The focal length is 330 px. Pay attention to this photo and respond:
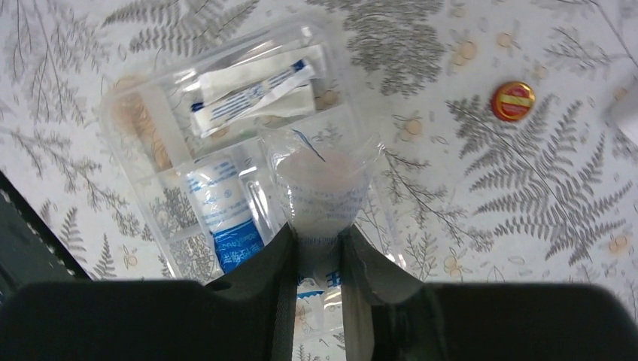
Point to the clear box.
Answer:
(120, 113)

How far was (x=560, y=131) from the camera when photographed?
0.222 meters

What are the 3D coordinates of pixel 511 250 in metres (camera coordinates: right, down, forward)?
(0.142, 0.049, 0.241)

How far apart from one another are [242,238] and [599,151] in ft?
0.825

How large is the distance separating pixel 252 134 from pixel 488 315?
211 millimetres

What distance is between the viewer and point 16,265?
9.87 inches

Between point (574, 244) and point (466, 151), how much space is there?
111mm

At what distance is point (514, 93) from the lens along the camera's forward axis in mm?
210

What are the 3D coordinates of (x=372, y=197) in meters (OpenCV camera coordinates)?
(0.036, 0.009, 0.235)

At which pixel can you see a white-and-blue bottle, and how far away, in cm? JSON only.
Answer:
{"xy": [226, 218], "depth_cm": 20.5}

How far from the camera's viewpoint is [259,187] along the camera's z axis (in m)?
0.232

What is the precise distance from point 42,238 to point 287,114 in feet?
0.700

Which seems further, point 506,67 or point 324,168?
point 506,67

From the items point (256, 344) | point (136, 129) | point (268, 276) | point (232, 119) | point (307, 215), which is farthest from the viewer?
point (136, 129)

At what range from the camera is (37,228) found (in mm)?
246

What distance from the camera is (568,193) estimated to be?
0.231 m

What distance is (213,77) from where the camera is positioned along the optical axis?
0.210 meters

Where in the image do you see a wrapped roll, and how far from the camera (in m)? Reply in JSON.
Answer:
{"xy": [320, 184], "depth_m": 0.123}

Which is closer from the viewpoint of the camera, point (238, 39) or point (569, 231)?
point (238, 39)

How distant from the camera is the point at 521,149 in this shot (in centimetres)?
22.5
